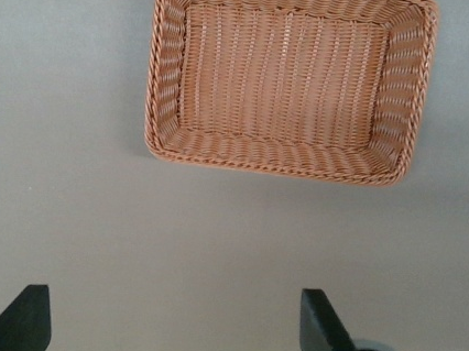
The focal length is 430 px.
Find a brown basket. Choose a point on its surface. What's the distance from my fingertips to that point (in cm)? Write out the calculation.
Where the fingertips would meet: pixel (175, 312), depth ~ 16.4 cm
Brown basket: pixel (287, 69), depth ~ 59.0 cm
Ahead = object depth - fingertip depth = 59.0 - 16.4 = 42.6 cm
Right of the fingertips ~ 12.8 cm
Down from the fingertips ~ -17.5 cm
Total distance = sqrt(ahead**2 + right**2 + down**2) = sqrt(42.6**2 + 12.8**2 + (-17.5)**2) = 47.8 cm
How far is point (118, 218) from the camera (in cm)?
64.0
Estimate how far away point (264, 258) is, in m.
0.648
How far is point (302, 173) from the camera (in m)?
0.557
